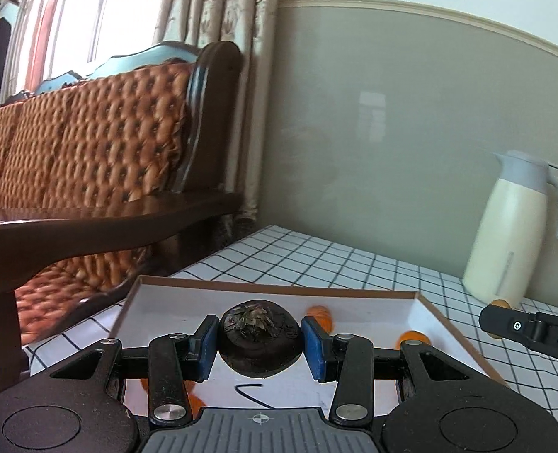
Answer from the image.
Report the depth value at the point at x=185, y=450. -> 4.4 cm
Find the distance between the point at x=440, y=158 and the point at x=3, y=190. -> 142.7 cm
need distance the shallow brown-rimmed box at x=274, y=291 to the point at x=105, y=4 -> 145.8 cm
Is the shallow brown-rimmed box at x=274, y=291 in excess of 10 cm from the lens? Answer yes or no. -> yes
